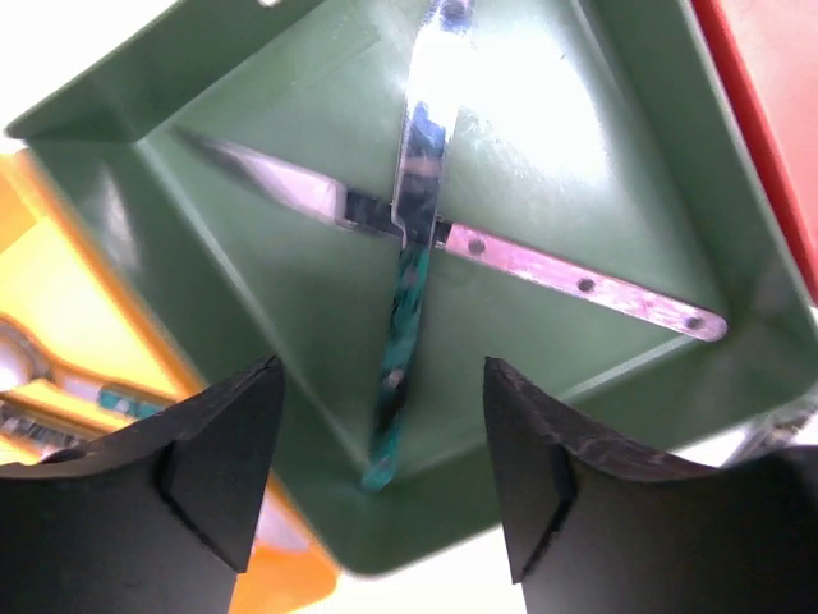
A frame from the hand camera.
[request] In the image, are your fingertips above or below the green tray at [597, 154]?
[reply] Below.
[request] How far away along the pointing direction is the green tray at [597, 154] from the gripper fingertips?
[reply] 83 mm.
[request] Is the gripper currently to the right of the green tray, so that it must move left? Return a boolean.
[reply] False
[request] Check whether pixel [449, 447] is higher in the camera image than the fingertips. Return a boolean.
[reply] False.
